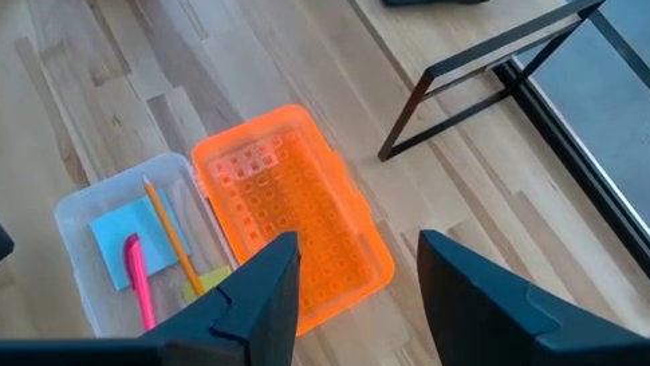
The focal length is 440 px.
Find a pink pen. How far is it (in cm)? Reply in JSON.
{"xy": [133, 254], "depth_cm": 41.7}
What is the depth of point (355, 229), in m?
0.453
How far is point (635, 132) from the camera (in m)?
1.612
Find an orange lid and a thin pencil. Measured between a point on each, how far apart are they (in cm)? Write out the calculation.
Orange lid: at (272, 174), depth ≈ 47.7 cm
Thin pencil: at (148, 185), depth ≈ 44.0 cm
Difference in the image plane ≈ 12.3 cm
Depth difference = 47.7 − 44.0 = 3.7 cm
Total distance = √(difference in the image plane² + depth difference²) = √(12.3² + 3.7²) = 12.8 cm
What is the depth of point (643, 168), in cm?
156.1
